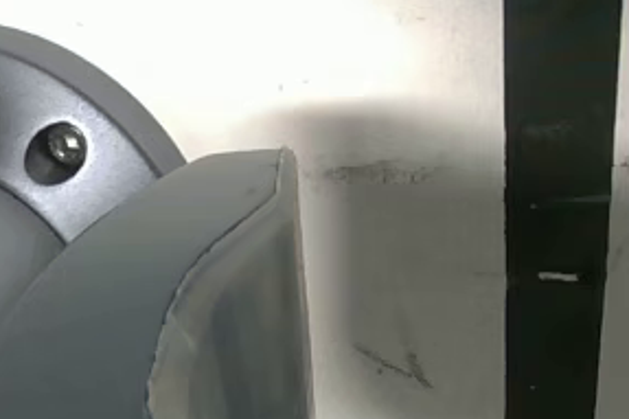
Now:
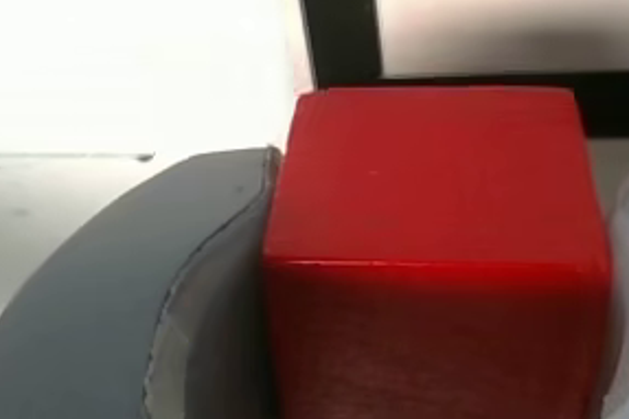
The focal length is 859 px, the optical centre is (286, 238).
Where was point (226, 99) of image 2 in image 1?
out of view
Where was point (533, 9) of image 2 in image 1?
out of view
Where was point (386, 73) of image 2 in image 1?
out of view
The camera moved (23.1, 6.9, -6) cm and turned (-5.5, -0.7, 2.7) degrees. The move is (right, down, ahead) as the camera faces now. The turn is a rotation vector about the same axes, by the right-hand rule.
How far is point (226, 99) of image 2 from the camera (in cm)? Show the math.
Match in image 1: out of view, so can't triangulate
Estimated depth ≈ 22.2 cm
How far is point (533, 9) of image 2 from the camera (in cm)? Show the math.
Match in image 1: out of view, so can't triangulate
Estimated depth ≈ 18.8 cm
